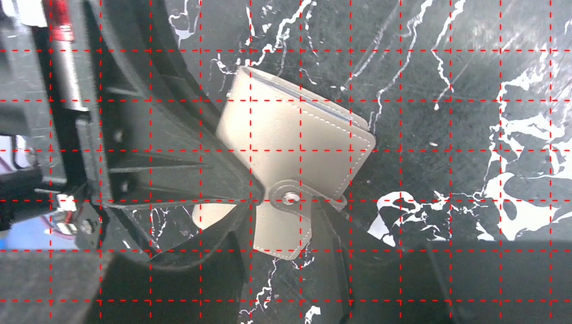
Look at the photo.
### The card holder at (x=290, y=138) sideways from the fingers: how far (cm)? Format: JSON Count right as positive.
{"right_cm": 0.4}

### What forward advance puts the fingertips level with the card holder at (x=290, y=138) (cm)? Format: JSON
{"answer_cm": 2.6}

